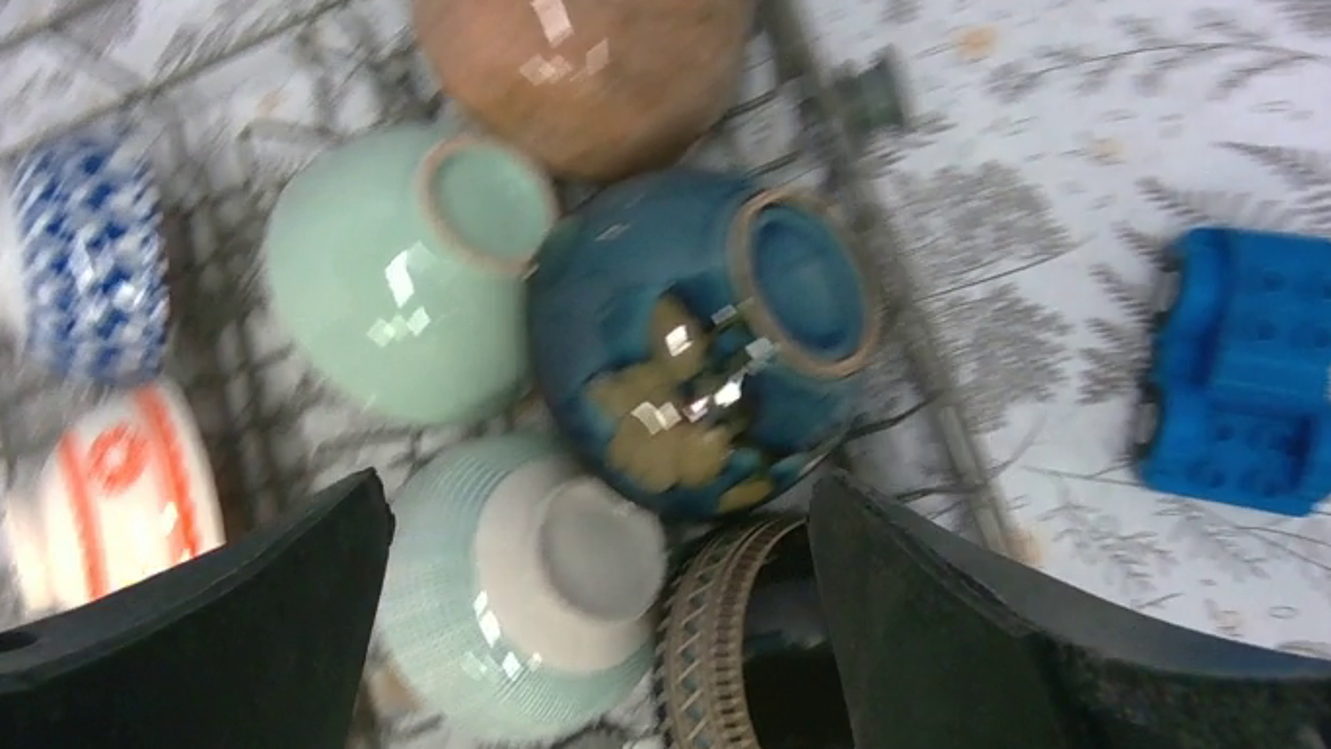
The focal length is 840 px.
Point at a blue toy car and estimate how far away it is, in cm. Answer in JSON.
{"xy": [1244, 440], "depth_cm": 28.1}
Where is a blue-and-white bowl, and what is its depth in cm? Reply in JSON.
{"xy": [86, 191], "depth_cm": 32.2}
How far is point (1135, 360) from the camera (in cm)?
31.2
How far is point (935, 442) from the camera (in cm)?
32.6
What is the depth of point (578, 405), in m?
0.25
